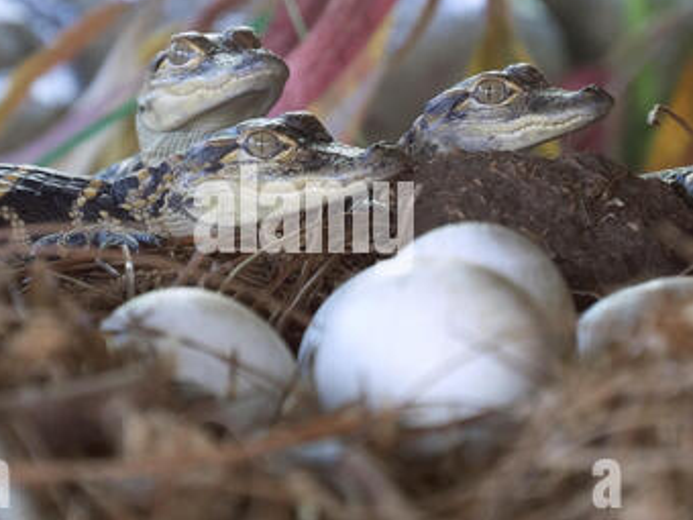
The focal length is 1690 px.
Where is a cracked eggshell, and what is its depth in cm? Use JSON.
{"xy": [429, 341], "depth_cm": 27.3}
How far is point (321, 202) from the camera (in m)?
0.354
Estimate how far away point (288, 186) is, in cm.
35.6
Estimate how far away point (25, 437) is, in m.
0.256
